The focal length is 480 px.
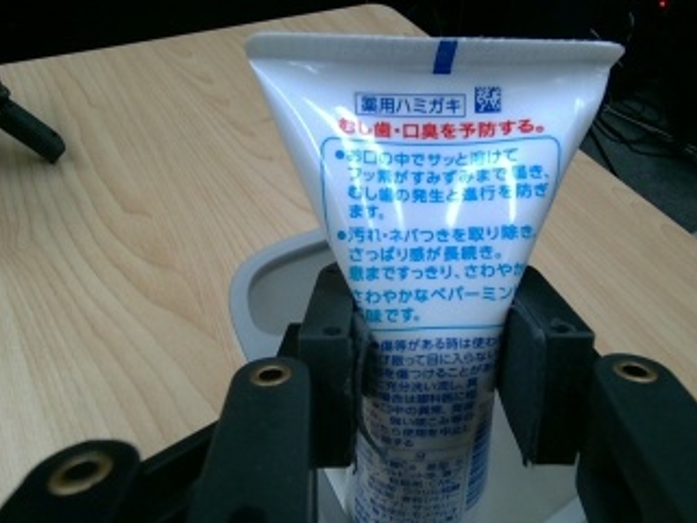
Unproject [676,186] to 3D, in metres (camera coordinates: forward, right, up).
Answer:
(1.417, 1.043, 0.240)

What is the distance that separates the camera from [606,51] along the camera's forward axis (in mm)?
74

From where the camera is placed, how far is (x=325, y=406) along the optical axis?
0.246 feet

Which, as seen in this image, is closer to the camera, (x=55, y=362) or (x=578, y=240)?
(x=55, y=362)

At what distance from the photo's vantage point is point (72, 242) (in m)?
0.305

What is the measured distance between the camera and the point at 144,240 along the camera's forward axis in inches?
12.18

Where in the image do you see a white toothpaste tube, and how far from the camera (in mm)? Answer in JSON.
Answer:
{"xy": [438, 205], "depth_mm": 77}

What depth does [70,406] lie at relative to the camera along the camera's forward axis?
24.1cm

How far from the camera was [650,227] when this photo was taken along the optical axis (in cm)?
35.0

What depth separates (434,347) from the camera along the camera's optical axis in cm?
8.2

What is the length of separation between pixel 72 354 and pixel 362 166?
0.241 m

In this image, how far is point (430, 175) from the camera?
76 mm

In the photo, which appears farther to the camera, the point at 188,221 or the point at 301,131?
the point at 188,221

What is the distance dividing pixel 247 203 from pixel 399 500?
27.1 centimetres

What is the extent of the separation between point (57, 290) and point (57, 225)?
0.174 ft

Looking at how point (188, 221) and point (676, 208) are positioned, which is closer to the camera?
point (188, 221)

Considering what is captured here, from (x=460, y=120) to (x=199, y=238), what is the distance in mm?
264

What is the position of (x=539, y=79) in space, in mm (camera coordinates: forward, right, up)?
(75, 31, 30)
